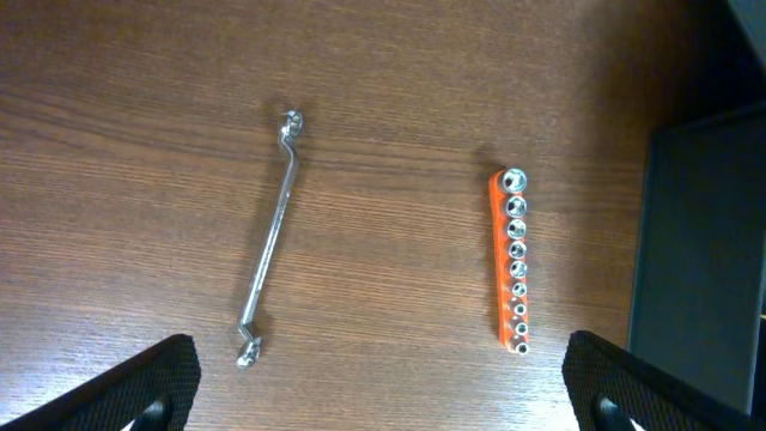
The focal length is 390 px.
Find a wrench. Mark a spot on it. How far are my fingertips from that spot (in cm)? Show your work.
Where the fingertips would meet: at (379, 354), depth ≈ 9.5 cm
Wrench: at (291, 129), depth ≈ 24.8 cm
Ahead = object depth − fingertip depth = 24.8 − 9.5 = 15.3 cm
Right of the fingertips ≈ -5.8 cm
Down from the fingertips ≈ -8.9 cm
Total distance = √(ahead² + right² + down²) = √(15.3² + (-5.8)² + (-8.9)²) = 18.6 cm
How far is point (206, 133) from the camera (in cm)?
25.0
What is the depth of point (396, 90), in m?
0.259
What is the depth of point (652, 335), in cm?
25.3
